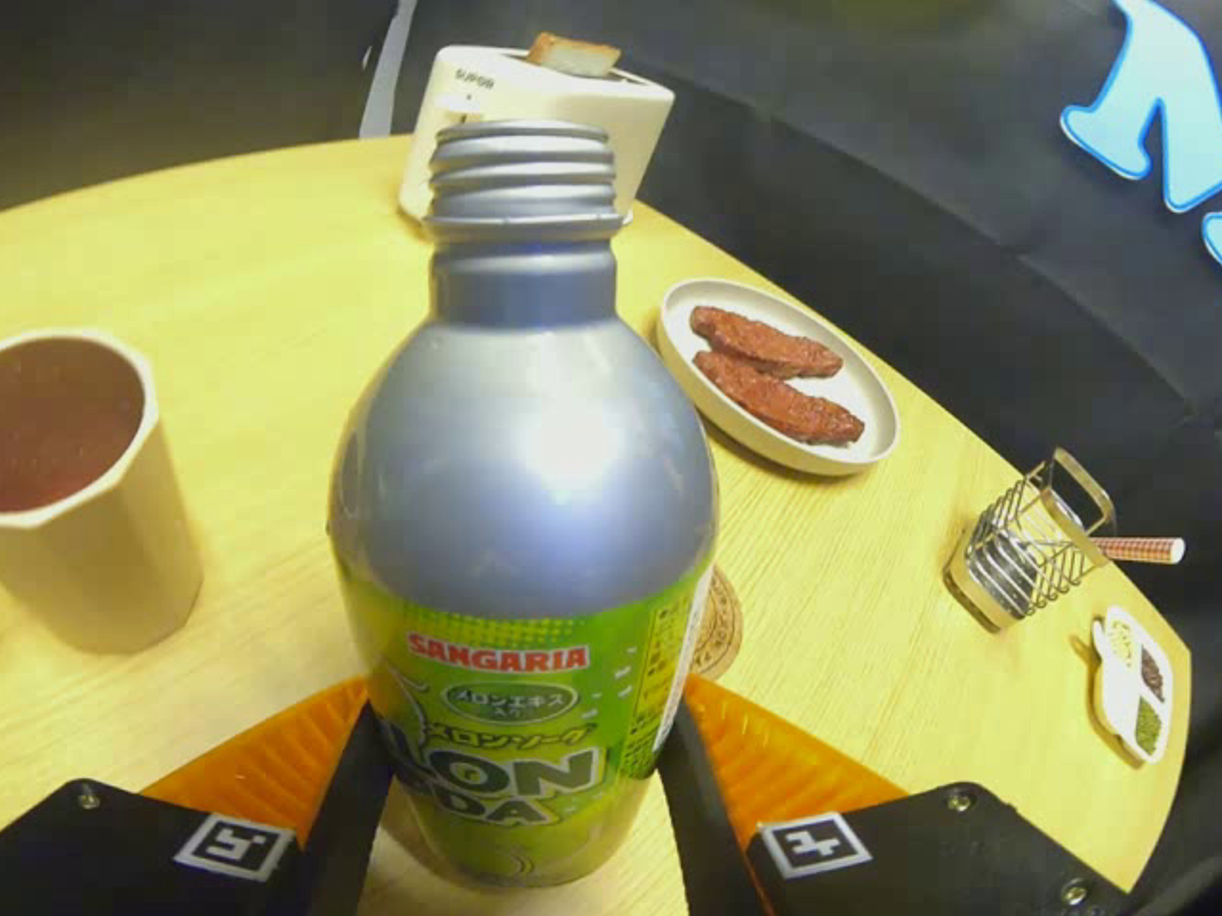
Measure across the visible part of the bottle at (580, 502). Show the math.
Physical size ~ 5.7 cm
Edge pixels: (331, 502), (716, 502)
Size in the image = 716 - 331 = 385 px
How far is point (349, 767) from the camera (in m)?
0.100
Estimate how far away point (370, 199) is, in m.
0.519
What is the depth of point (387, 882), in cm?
15.5
